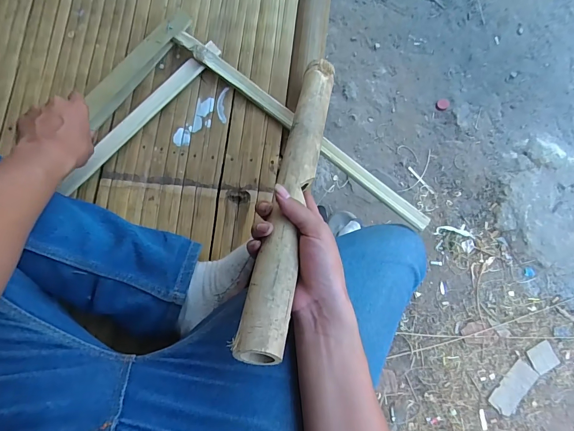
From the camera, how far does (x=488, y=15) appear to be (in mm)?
1266

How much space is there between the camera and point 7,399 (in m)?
0.296

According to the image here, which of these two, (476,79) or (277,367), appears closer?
(277,367)

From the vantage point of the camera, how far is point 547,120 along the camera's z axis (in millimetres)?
1192

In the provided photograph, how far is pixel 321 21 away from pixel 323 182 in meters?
0.625

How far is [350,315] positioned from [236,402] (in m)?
0.135

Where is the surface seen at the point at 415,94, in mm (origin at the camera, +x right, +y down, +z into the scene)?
(462, -435, 1223)

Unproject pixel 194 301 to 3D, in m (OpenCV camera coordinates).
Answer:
(-0.111, 0.103, 0.408)

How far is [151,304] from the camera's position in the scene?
404 mm

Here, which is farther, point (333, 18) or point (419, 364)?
point (333, 18)

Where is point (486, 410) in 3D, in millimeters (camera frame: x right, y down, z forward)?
(614, 602, 1050)

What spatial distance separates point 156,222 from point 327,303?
0.290 metres

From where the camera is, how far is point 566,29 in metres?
1.230

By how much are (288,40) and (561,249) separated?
111.3 centimetres

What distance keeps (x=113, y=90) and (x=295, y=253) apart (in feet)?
1.288

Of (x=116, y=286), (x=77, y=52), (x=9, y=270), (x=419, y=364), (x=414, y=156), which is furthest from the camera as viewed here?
(x=414, y=156)

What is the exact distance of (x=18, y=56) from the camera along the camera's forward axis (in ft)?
1.728

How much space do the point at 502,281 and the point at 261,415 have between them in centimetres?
105.7

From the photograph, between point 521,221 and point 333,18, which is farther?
point 333,18

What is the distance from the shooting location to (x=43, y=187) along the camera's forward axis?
345 mm

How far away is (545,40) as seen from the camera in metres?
1.226

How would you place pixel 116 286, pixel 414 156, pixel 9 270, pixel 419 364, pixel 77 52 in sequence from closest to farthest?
pixel 9 270 → pixel 116 286 → pixel 77 52 → pixel 419 364 → pixel 414 156

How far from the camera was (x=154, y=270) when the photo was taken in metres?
0.406
